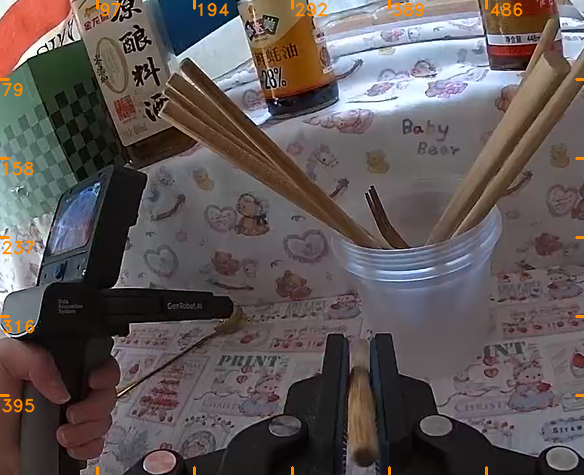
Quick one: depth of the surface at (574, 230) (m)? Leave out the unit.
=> 0.259
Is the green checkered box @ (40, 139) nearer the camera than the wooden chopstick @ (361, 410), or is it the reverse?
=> wooden chopstick
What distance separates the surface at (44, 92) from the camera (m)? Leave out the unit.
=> 0.277
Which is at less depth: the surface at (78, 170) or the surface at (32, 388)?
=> surface at (32, 388)
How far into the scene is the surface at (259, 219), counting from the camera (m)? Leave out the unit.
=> 0.321
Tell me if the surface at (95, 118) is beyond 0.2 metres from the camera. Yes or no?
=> Yes
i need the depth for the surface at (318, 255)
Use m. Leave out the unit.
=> 0.327
